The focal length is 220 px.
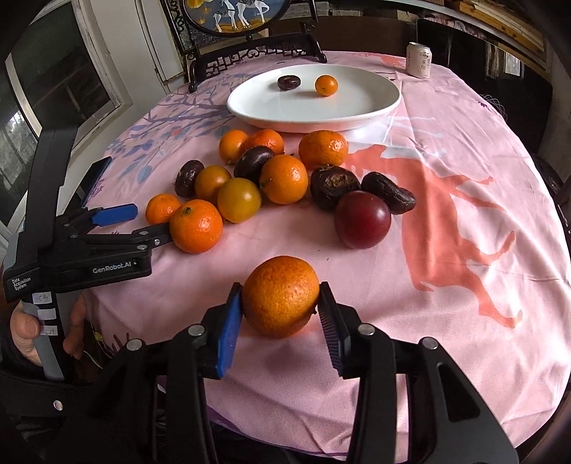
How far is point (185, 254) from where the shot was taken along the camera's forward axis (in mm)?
172

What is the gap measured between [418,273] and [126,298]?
0.23 m

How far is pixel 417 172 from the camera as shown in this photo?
17.8cm

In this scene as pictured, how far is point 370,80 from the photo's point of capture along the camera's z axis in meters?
0.28

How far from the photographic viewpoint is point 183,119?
355mm

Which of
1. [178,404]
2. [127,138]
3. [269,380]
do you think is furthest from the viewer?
[127,138]

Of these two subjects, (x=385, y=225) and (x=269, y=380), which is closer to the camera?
(x=269, y=380)

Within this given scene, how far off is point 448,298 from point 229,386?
0.15m

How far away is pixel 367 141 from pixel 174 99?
557mm

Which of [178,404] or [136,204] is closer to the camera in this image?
[178,404]

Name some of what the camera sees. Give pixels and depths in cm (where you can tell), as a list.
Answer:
- white plate [357,110]
- pink tabletop [446,285]: 11.8 cm

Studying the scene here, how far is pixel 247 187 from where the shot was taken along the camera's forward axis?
0.551ft

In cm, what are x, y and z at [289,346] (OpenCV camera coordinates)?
(0.4, 6.4, 11.4)

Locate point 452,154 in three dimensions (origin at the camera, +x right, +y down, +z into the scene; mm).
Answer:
(199, -92, 187)

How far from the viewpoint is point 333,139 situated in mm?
175

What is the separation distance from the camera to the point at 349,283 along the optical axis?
0.14 meters

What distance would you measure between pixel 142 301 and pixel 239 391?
10.2cm

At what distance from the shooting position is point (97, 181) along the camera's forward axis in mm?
308
